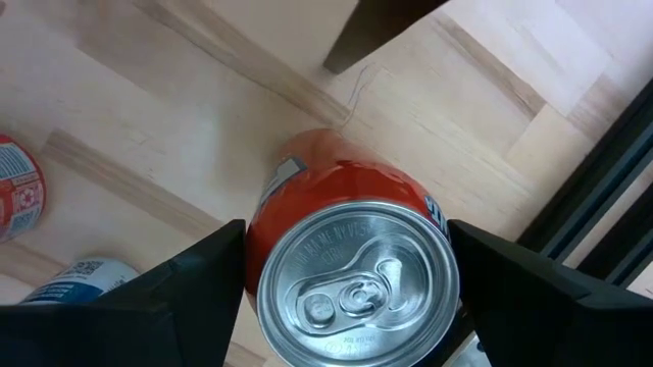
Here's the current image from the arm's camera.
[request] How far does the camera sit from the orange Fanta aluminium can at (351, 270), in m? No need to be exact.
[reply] 0.09 metres
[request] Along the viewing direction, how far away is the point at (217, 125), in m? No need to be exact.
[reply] 0.18 metres
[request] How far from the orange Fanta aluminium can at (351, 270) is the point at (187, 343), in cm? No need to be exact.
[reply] 4 centimetres
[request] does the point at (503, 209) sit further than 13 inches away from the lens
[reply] no
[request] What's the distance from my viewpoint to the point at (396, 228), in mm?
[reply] 85 millimetres
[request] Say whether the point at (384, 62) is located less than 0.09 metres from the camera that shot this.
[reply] no
